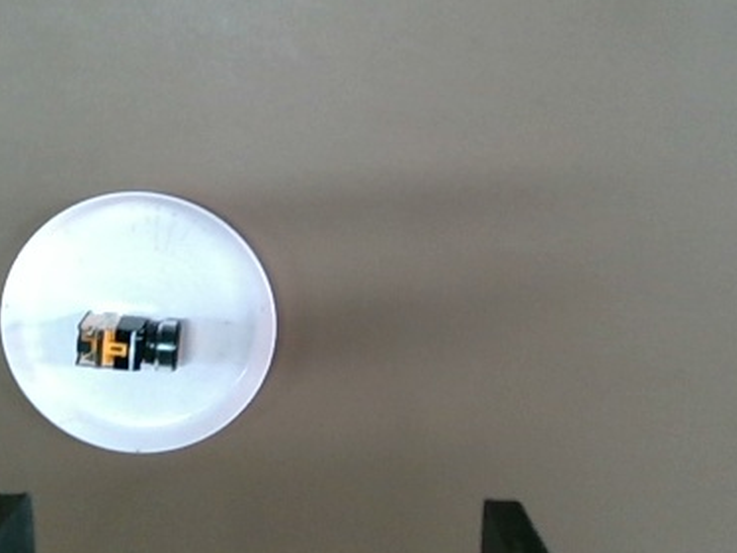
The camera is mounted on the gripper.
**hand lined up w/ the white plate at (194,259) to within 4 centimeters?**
no

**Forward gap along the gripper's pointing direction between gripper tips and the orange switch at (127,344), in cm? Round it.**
Around 34 centimeters to go.

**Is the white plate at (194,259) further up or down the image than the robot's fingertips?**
The white plate at (194,259) is further up in the image.

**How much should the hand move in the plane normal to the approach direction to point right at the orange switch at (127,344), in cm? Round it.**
Move the gripper 11 centimeters to the left and 5 centimeters down.

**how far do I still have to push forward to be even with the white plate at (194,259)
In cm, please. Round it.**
Roughly 37 centimeters.

